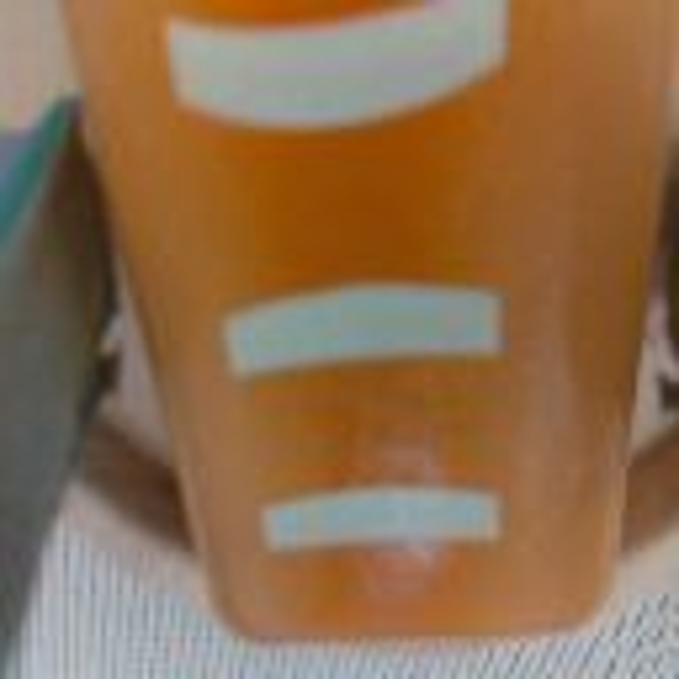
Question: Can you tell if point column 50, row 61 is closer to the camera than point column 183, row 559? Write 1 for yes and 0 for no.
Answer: 1

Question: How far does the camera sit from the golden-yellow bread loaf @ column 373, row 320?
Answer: 2.6 inches.

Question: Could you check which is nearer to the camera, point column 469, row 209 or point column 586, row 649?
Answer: Point column 469, row 209.

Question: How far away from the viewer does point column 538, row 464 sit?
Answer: 2.8 inches.

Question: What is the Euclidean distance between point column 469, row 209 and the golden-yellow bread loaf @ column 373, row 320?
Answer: 0.5 inches.

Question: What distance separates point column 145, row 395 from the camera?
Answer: 4.0 inches.

